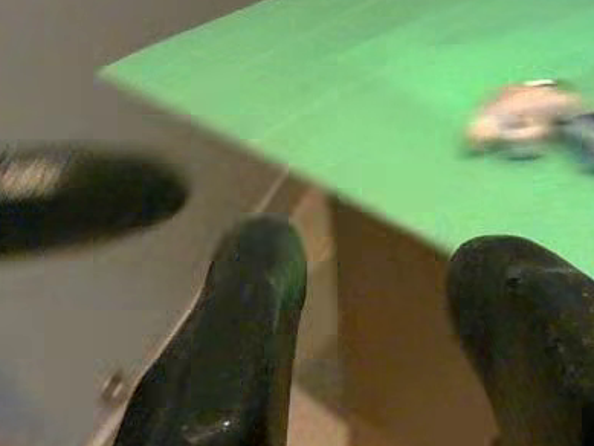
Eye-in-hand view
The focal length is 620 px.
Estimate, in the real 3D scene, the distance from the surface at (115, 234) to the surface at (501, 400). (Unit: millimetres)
125 millimeters
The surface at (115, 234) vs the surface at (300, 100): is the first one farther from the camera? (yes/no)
no
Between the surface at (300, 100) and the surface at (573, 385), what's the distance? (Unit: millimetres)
343 millimeters
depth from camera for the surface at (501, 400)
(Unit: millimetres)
83 millimeters
